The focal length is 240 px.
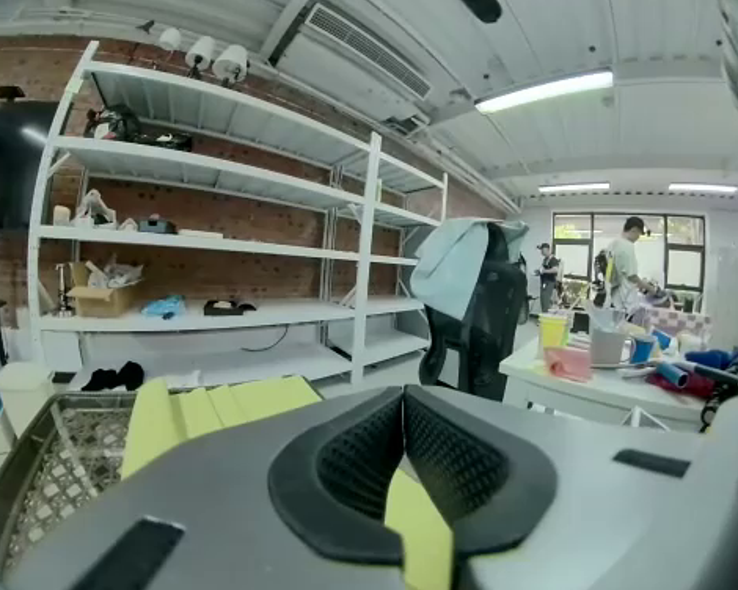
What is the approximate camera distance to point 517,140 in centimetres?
243.3

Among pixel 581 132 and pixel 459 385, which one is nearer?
pixel 459 385

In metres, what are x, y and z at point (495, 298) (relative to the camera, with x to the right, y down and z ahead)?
(0.439, 0.019, 0.752)

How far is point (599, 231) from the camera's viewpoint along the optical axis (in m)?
3.382

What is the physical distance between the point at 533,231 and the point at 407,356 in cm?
432.8

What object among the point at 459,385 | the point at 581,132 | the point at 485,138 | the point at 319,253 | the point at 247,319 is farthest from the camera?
the point at 485,138

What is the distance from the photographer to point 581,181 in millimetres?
2871

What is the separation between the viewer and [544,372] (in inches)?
16.07

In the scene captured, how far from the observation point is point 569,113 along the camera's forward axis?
62.58 inches

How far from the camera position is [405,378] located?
1.957 metres

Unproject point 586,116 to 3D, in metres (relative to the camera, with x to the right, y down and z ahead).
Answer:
(2.346, -1.950, 1.513)

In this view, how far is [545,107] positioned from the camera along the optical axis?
1.639 metres

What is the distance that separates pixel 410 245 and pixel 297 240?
4.181ft

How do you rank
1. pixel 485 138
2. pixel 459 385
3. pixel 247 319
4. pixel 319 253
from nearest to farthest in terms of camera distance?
pixel 459 385
pixel 247 319
pixel 319 253
pixel 485 138

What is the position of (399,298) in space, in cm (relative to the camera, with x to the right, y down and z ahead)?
(32.2, 4.4, 249.2)

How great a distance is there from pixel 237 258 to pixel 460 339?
5.595 ft

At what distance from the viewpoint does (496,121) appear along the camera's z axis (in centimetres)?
215.0

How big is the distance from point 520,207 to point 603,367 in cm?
554.0

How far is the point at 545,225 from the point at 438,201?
3.097 metres

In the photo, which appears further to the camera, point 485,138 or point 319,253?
point 485,138

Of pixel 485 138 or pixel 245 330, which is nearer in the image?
pixel 245 330

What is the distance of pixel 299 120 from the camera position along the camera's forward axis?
123.1 cm

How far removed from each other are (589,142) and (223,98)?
12.771ft
